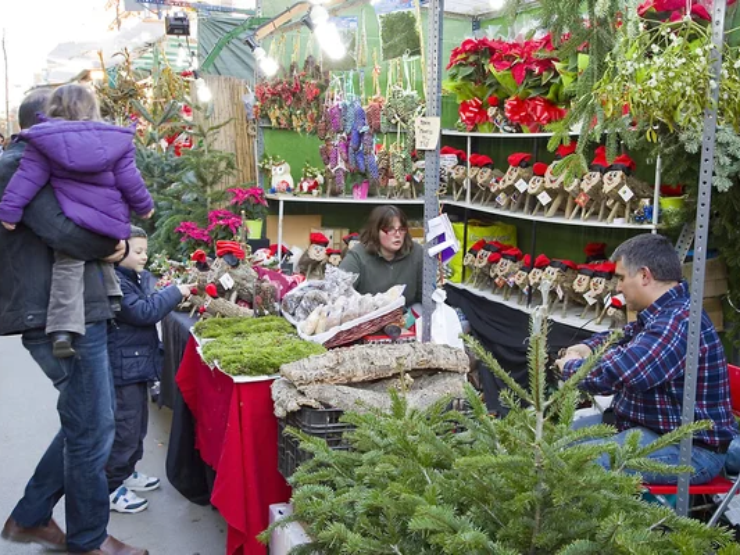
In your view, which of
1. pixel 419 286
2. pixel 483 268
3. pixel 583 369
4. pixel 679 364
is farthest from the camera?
pixel 483 268

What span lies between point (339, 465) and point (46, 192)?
1.50 meters

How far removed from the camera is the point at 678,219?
3.83m

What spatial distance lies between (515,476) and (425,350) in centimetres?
121

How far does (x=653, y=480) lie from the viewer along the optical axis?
239cm

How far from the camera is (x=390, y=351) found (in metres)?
2.66

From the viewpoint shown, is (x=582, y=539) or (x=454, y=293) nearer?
(x=582, y=539)

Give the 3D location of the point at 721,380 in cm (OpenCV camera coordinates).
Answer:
(118, 35, 246)

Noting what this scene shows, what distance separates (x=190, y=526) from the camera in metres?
3.45

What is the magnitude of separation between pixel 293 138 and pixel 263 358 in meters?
3.86

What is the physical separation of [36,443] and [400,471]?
3495mm

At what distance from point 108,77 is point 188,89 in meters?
1.84

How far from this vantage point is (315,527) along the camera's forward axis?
5.70ft

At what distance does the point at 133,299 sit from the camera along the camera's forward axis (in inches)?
127

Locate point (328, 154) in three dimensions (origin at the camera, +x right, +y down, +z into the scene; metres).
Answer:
(-0.33, -0.98, 5.90)

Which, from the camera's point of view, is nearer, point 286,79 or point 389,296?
point 389,296

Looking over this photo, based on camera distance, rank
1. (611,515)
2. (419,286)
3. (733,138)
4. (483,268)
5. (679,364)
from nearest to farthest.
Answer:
(611,515), (679,364), (733,138), (419,286), (483,268)

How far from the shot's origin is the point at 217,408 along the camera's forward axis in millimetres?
3028

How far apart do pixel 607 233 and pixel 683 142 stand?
6.55 feet

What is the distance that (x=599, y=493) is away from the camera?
1.44 m

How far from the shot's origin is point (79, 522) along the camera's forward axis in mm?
2884

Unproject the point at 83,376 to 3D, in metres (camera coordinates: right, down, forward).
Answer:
(-1.05, 0.36, 2.74)

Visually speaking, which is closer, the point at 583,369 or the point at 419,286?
the point at 583,369
